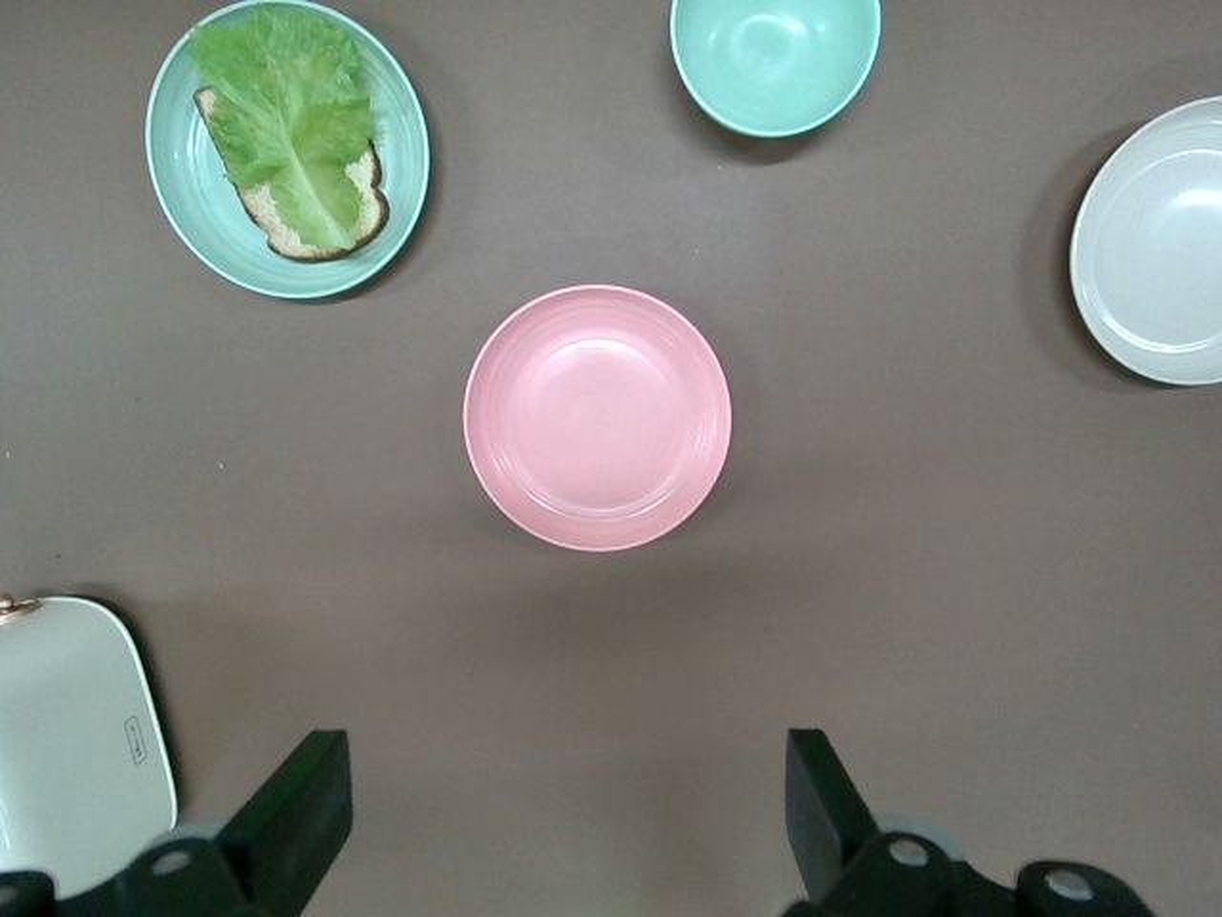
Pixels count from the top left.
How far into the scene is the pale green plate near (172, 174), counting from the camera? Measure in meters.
0.530 m
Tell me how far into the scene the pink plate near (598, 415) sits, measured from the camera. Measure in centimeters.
56.6 cm
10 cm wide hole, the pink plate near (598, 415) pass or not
no
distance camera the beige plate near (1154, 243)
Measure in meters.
0.525 m
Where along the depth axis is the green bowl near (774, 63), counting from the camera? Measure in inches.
20.3 in
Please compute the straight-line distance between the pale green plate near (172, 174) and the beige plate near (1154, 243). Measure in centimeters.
70.8 cm
